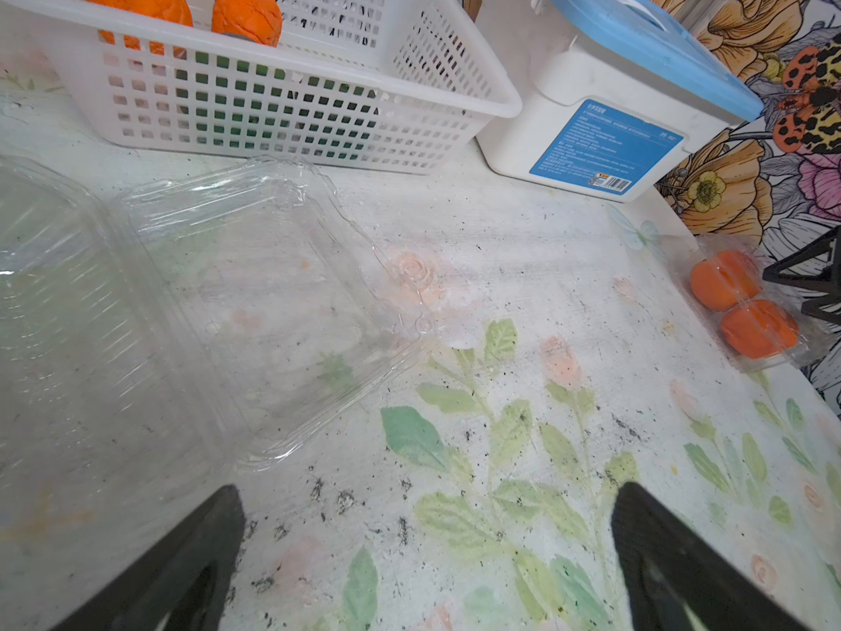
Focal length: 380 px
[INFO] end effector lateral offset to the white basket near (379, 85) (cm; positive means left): +3.7
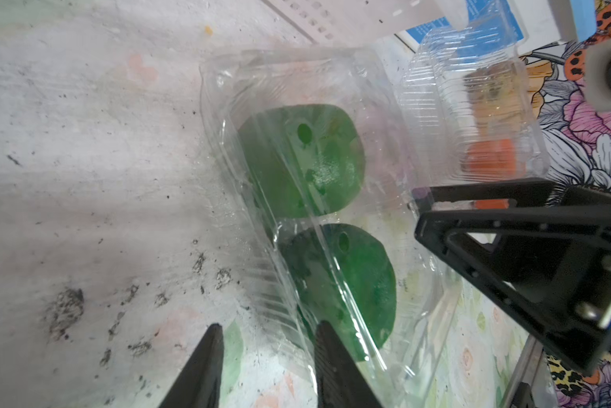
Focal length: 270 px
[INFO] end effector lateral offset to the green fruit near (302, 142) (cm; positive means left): -1.5
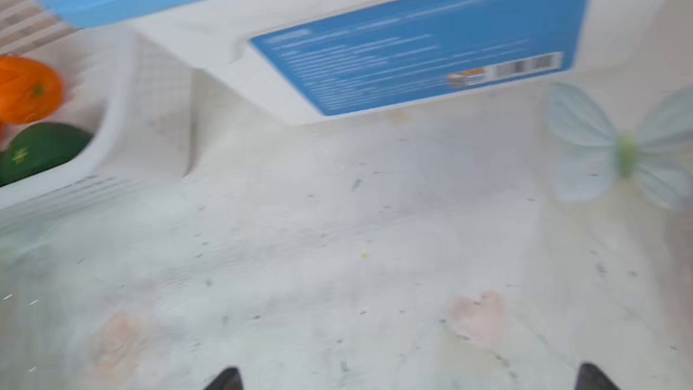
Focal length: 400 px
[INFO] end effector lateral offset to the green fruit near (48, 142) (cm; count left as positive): +29.5
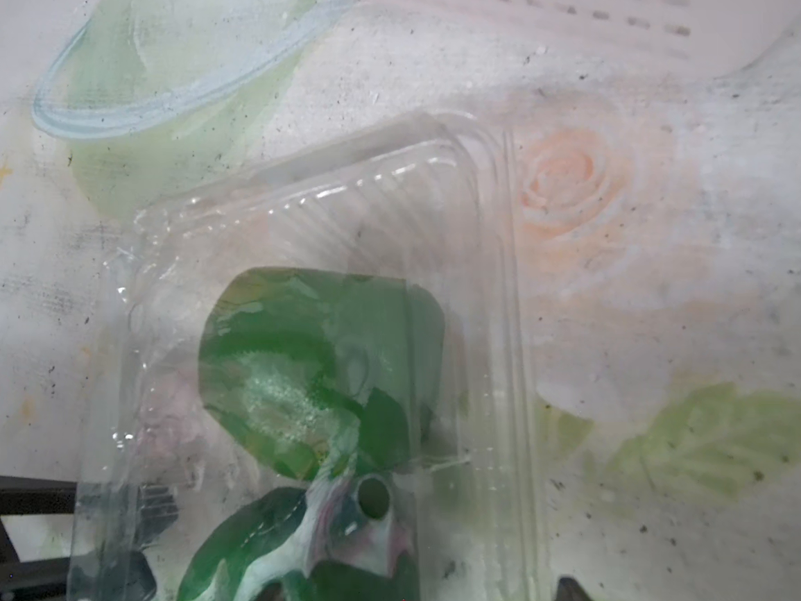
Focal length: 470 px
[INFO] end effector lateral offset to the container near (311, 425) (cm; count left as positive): +3.1
